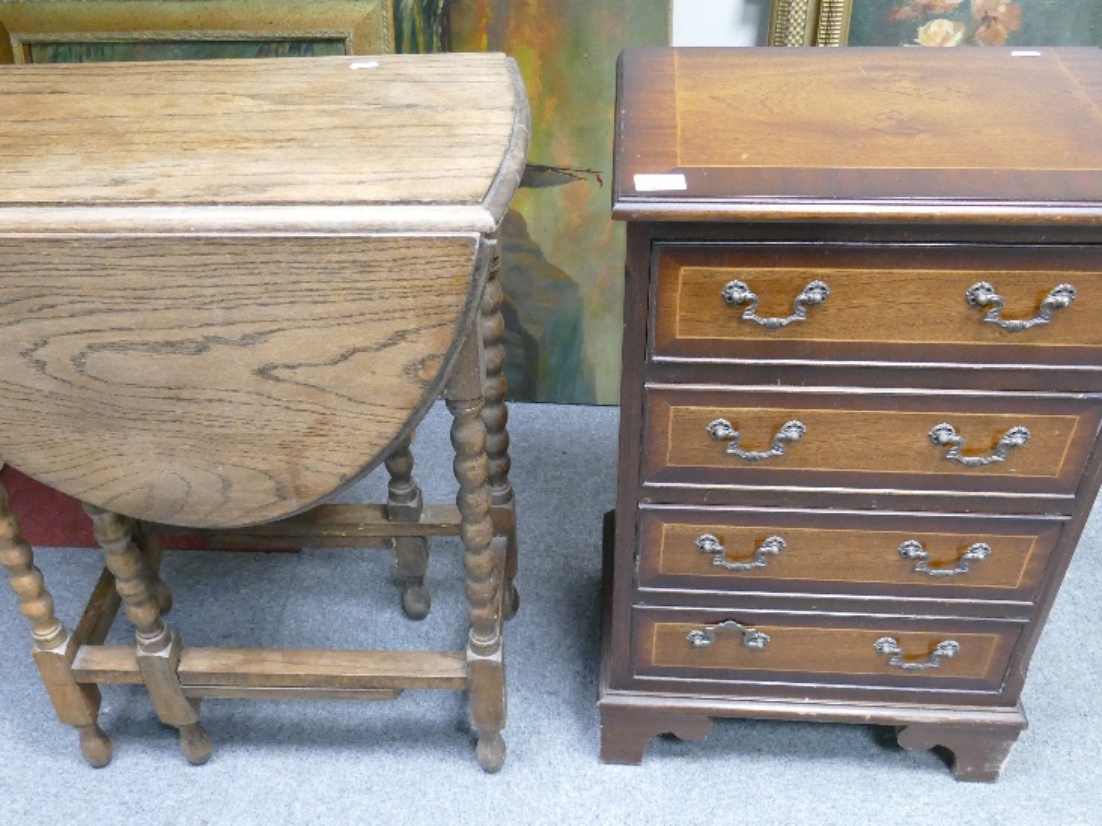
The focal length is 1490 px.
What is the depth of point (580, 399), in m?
2.131
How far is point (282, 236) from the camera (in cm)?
120.4
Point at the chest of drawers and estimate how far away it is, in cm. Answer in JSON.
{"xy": [870, 375], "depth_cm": 128.7}
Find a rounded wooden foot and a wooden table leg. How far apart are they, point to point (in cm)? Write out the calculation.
Rounded wooden foot: at (964, 747), depth ≈ 155.0 cm
Wooden table leg: at (497, 431), depth ≈ 161.9 cm
Gap across the image ≈ 58.7 cm
Depth gap = 161.9 - 155.0 = 6.9 cm
Distance = sqrt(gap across the image^2 + depth gap^2) = sqrt(58.7^2 + 6.9^2) = 59.1 cm
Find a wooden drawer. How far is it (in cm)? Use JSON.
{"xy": [894, 303], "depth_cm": 124.2}
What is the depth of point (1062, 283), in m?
1.218
